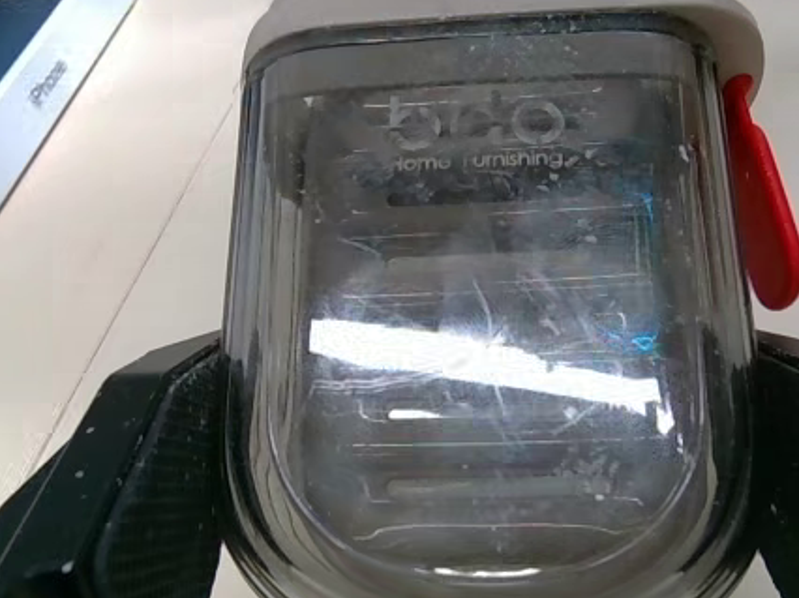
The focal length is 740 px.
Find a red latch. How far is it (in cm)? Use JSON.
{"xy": [766, 210], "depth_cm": 9.6}
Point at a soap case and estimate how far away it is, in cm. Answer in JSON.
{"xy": [488, 330], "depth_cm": 8.9}
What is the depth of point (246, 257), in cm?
9.3
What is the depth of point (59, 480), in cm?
6.2
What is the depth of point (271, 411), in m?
0.087
